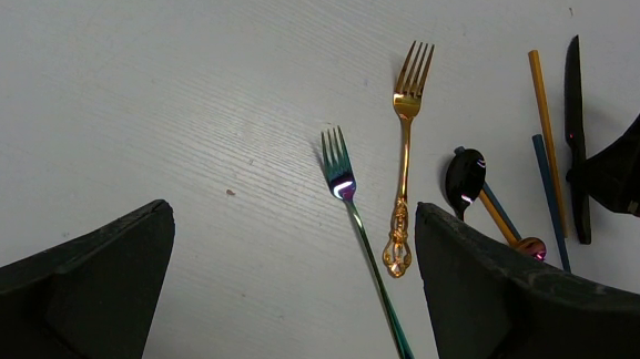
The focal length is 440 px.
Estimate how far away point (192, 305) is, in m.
0.322
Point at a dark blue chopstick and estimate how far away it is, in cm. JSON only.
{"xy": [539, 144], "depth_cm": 42.1}
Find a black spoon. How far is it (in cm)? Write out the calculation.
Location: (465, 180)
Edges: (451, 205), (478, 152)
Size in the image = sqrt((478 - 451)**2 + (205 - 152)**2) = 59 px
Real size ~ 5.2 cm
Depth = focal length * real size / size in the image = 440 * 5.2 / 59 = 38.8 cm
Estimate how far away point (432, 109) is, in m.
0.397
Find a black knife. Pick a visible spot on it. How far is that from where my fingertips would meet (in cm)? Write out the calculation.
Where the fingertips would meet: pixel (291, 211), depth ~ 14.9 cm
Black knife: pixel (574, 80), depth ~ 44.3 cm
Forward = object depth - fingertip depth = 44.3 - 14.9 = 29.4 cm
Right of the fingertips ~ 27.9 cm
Down from the fingertips ~ -10.1 cm
Straight-line distance = sqrt(forward**2 + right**2 + down**2) = sqrt(29.4**2 + 27.9**2 + (-10.1)**2) = 41.8 cm
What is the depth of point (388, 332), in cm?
35.7
